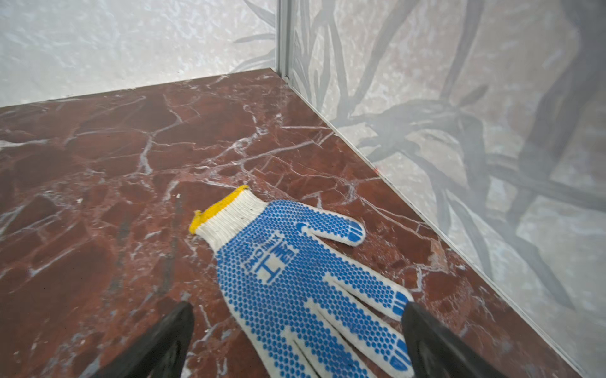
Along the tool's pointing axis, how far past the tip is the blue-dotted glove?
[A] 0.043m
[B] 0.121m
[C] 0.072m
C
